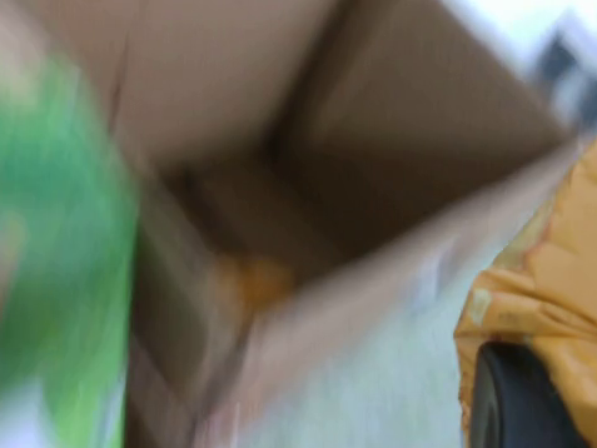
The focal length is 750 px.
Work out how far the spot at pixel column 467, row 63 is from the camera's viewpoint. [mm]
approx. 498 mm
How do the spot at pixel column 442, row 323 and the spot at pixel column 423, row 15 compare, which is closer to the camera?
the spot at pixel column 423, row 15
Tell me if the spot at pixel column 537, row 317 is farther away than the spot at pixel column 273, row 265. Answer yes or no.
no
What's the distance from my viewpoint to the spot at pixel column 243, row 89 in mm?
approx. 531 mm
Where along the depth axis is the spot at pixel column 394, row 432, counting from the camera in mm?
approx. 501 mm
how far is it the spot at pixel column 537, row 317 to the spot at pixel column 467, row 63
[mm]
approx. 423 mm
